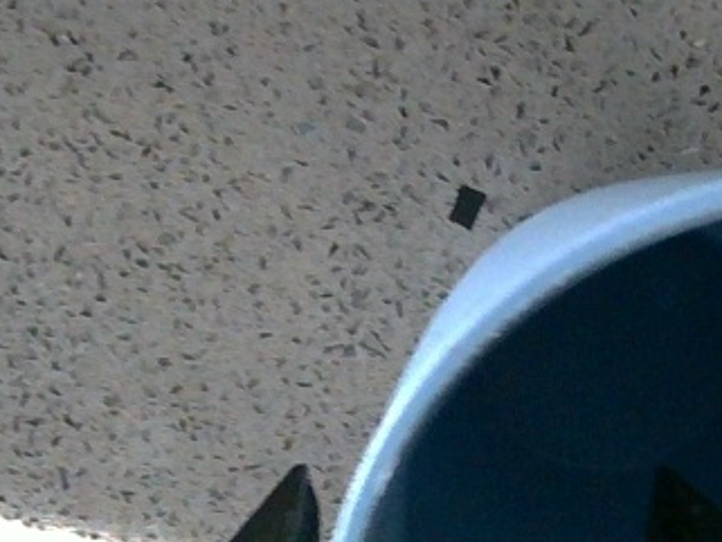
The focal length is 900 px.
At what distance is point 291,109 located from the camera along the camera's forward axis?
169 mm

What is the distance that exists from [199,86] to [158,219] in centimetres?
2.6

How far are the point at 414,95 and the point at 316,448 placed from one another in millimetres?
71

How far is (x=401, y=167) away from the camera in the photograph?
0.169 meters

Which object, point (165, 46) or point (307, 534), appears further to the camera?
point (165, 46)

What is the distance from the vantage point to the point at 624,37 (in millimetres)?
162

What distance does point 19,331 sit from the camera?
180mm

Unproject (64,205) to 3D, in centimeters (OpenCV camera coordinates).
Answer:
(-5.7, -1.2, 17.6)

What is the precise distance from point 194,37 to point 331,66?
26 millimetres

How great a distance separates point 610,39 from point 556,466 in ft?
0.262

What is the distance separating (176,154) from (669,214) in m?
0.124

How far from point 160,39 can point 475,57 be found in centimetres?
5.9

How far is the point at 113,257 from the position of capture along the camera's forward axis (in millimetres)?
176

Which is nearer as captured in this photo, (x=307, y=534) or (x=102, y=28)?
(x=307, y=534)

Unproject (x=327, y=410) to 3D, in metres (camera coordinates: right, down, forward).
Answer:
(-0.007, 0.027, 0.175)

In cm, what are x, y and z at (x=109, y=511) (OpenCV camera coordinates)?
(-5.1, 4.9, 18.2)

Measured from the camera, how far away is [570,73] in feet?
0.537

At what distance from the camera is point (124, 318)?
0.581 feet

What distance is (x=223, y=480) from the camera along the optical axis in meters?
0.179

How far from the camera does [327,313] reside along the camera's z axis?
6.81 inches

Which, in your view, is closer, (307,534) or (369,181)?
(307,534)
